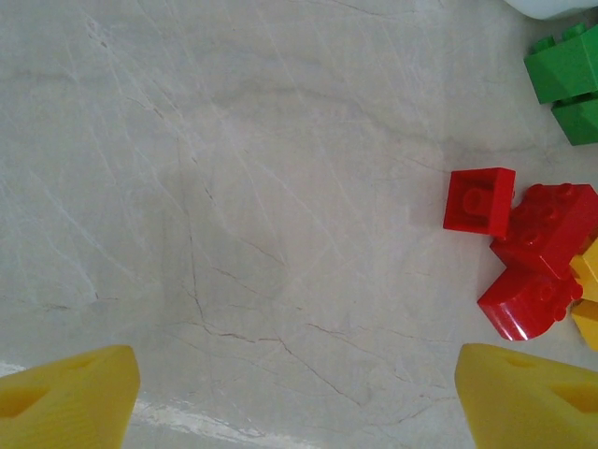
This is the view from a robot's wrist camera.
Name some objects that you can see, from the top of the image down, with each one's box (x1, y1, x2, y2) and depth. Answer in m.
1. green toy block: [524, 23, 598, 104]; 0.189 m
2. green toy block: [552, 93, 598, 146]; 0.207 m
3. red toy block: [443, 167, 516, 237]; 0.180 m
4. red toy block: [491, 183, 598, 279]; 0.186 m
5. yellow toy block: [570, 239, 598, 302]; 0.191 m
6. red toy block: [477, 268, 583, 340]; 0.196 m
7. yellow toy block: [572, 300, 598, 351]; 0.219 m

